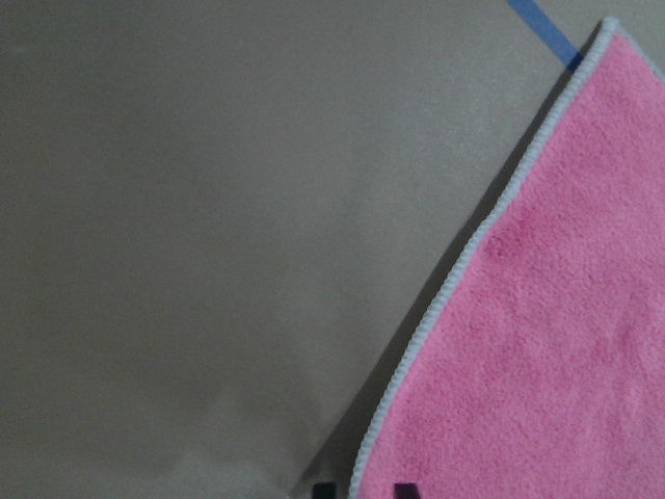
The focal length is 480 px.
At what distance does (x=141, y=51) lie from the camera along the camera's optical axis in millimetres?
150

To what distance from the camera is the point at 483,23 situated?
0.628ft

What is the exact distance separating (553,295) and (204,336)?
0.468ft

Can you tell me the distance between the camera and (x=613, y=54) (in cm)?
21.4

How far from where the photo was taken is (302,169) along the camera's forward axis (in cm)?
16.7

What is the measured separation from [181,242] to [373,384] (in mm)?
85

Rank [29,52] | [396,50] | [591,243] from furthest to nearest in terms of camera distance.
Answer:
[591,243] → [396,50] → [29,52]

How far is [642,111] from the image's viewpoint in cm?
22.1

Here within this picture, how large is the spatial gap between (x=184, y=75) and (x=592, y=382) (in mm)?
204

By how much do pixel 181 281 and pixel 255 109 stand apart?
0.202 ft

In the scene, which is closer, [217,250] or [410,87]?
[217,250]

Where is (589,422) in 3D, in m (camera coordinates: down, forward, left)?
(0.074, 0.207, -0.111)

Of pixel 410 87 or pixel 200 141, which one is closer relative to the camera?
pixel 200 141

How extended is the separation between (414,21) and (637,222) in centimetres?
13.7

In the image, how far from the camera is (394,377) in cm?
17.9

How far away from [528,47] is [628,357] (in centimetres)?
14.3

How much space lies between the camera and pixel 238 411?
161 mm

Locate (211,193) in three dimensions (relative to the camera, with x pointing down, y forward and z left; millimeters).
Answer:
(-19, 157, 39)

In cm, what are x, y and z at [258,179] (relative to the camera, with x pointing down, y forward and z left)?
(-2.4, 16.2, 2.5)

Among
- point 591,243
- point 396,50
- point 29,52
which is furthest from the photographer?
point 591,243

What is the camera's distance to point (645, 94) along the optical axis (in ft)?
0.72

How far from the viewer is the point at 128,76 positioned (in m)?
0.15

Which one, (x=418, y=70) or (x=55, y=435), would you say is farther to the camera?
(x=418, y=70)
